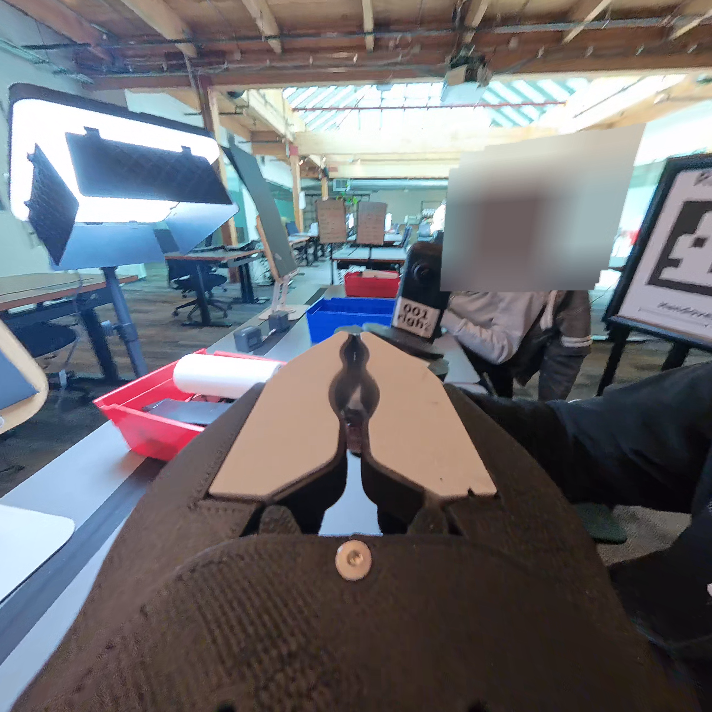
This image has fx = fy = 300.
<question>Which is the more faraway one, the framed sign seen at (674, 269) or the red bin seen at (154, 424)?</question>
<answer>the framed sign</answer>
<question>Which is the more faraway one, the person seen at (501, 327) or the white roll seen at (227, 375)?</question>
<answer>the person</answer>
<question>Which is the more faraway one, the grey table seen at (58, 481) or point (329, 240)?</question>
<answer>point (329, 240)</answer>
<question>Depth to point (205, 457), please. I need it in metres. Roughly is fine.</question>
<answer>approximately 0.07 m</answer>
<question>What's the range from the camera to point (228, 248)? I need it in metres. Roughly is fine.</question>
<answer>approximately 3.57 m</answer>
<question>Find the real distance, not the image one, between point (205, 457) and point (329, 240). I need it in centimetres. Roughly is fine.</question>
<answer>approximately 259 cm</answer>
